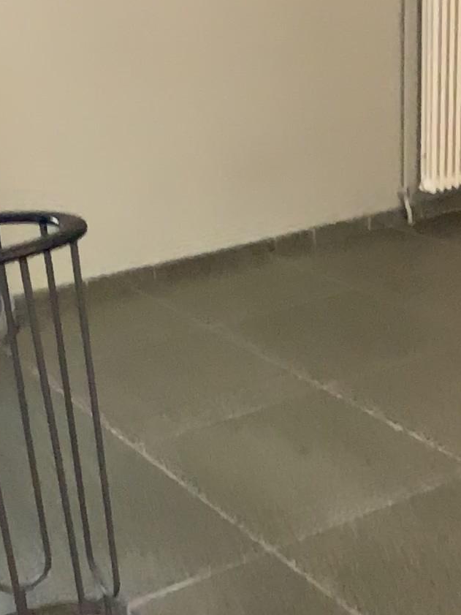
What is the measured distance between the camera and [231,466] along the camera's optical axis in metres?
3.19

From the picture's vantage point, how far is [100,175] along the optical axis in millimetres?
4621

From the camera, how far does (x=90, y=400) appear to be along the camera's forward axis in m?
2.45

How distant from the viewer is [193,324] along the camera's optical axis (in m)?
4.31

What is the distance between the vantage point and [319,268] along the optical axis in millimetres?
4812

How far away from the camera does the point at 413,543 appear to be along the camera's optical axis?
2.74 metres

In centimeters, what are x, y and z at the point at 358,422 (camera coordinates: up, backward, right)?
(-34, -339, 38)

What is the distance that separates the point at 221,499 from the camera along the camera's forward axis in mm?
3018

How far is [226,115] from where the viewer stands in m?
4.87

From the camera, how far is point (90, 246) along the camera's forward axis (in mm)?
4709
